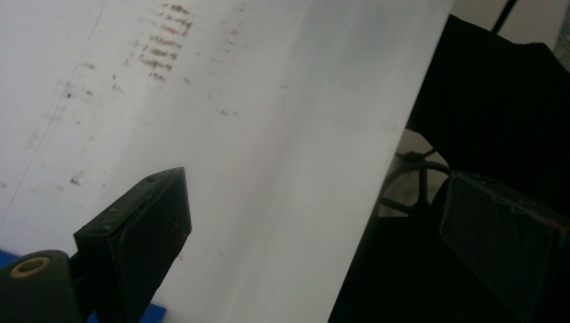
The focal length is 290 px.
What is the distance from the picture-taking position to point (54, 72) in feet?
0.836

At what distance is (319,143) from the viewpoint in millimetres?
295

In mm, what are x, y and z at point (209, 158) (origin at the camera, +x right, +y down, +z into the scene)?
(-72, -4, 275)

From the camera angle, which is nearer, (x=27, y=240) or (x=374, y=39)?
(x=27, y=240)

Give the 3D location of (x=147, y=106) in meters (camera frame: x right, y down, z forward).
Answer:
(-0.127, -0.051, 0.267)

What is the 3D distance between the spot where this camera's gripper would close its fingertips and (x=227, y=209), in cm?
17.7

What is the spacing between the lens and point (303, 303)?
0.929ft

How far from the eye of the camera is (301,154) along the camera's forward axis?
291 mm

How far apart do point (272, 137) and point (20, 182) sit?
0.720 ft

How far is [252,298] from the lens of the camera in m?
0.275

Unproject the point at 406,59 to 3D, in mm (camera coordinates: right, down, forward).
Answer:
(136, -115, 327)

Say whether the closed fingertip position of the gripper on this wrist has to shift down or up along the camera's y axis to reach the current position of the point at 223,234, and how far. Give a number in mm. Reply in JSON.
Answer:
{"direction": "down", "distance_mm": 61}

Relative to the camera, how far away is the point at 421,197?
46.92 inches

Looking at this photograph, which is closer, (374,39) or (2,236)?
(2,236)

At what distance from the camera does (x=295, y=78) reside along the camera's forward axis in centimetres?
29.5

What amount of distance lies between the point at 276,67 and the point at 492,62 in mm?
444

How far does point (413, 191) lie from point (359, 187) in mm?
1016

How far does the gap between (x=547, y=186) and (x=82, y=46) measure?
63.9cm

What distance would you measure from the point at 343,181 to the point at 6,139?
0.302 meters

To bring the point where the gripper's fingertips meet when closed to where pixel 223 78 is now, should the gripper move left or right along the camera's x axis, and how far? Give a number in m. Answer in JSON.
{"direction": "left", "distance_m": 0.069}

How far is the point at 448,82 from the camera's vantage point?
53.8 centimetres

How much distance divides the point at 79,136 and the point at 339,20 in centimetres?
27.6

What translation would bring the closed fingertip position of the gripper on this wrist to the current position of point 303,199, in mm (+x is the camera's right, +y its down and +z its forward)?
(8, 30, 174)

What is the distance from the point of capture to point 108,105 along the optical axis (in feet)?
0.857
